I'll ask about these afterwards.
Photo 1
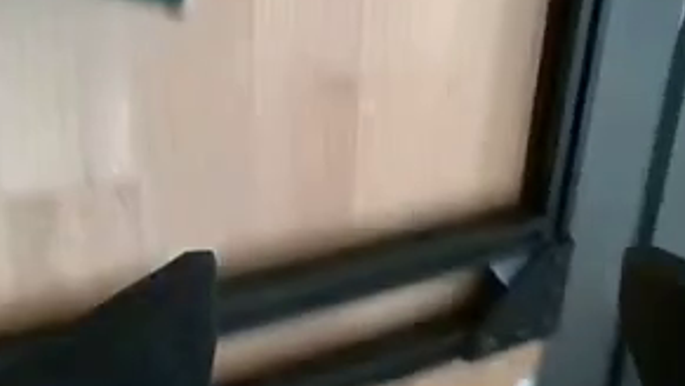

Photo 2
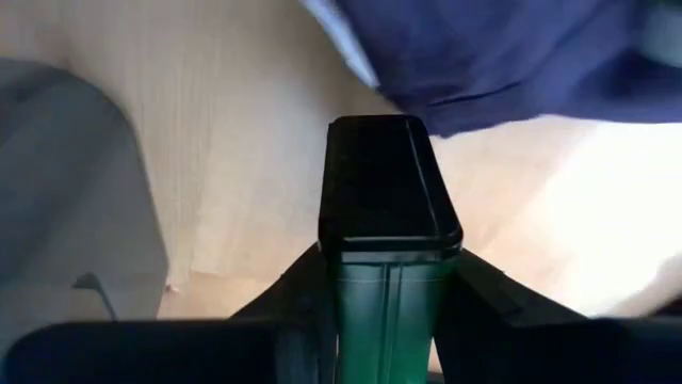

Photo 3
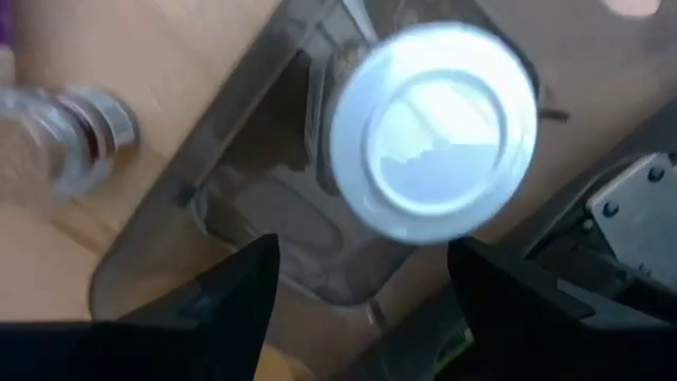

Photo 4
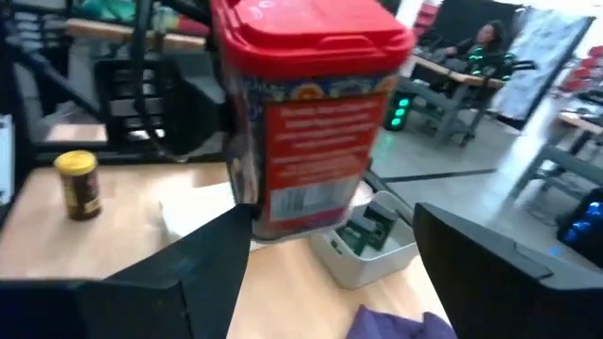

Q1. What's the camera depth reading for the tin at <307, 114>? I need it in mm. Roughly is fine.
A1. About 87 millimeters

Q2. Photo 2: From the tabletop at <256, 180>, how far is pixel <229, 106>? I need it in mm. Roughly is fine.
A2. About 35 millimeters

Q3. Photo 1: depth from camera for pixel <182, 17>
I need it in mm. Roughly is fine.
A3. About 267 millimeters

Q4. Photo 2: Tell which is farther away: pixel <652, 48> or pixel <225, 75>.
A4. Pixel <225, 75>

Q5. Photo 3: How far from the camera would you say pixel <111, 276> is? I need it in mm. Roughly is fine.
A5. About 184 millimeters

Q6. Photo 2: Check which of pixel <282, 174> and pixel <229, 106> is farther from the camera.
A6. Pixel <282, 174>

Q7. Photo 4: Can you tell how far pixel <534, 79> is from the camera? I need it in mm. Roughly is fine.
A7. About 4589 millimeters

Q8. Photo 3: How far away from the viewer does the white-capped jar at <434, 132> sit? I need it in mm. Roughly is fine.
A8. About 75 millimeters

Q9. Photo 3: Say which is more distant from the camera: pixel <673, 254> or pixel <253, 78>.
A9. Pixel <673, 254>

